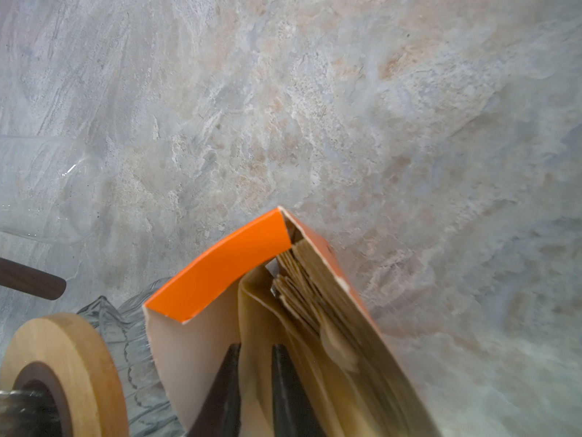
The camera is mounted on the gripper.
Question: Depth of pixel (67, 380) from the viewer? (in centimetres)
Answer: roughly 9.6cm

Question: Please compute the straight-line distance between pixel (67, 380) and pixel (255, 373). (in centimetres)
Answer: roughly 8.6cm

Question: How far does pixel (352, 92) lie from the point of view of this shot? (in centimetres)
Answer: roughly 17.6cm

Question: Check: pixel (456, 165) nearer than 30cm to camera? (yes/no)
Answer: yes

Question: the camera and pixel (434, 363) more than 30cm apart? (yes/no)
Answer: no

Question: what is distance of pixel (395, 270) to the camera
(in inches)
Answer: roughly 6.3in

